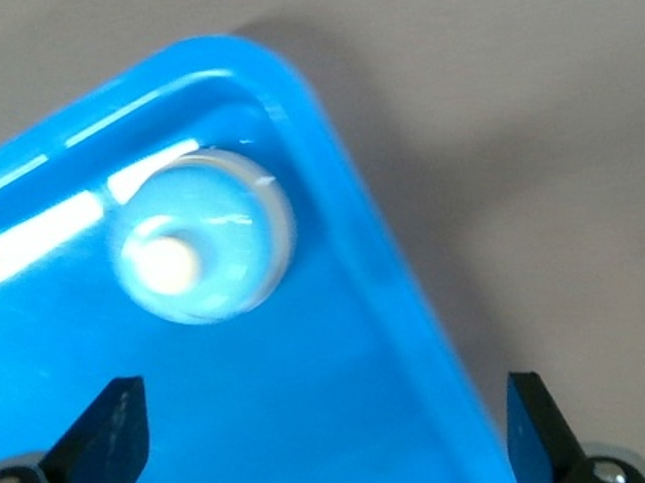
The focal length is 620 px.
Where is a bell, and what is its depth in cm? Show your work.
Pixel: (202, 236)
Endpoints: (140, 304), (270, 175)
Size in the image = sqrt((270 - 140)^2 + (304 - 175)^2) = 183 px
Physical size ≈ 6.4 cm
Depth = focal length * physical size / size in the image = 620 * 6.4 / 183 = 21.7 cm
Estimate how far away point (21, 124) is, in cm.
24.6
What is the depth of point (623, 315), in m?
0.229
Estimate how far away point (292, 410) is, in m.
0.250
